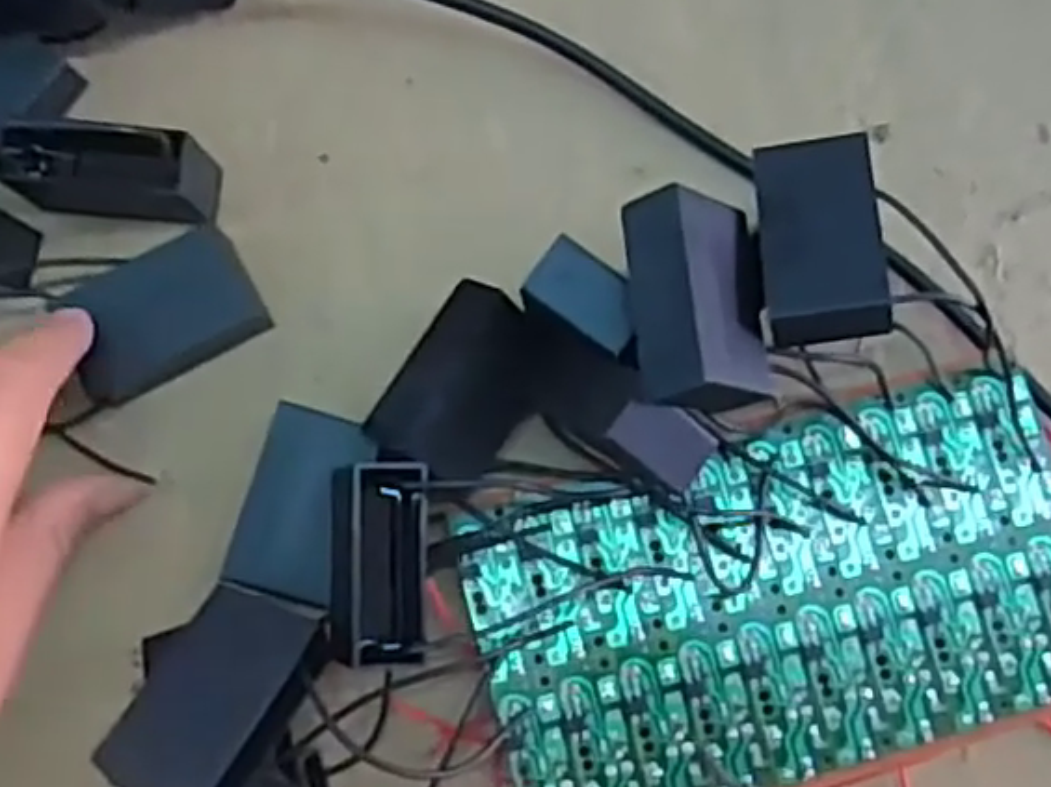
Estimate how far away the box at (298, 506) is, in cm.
30.4
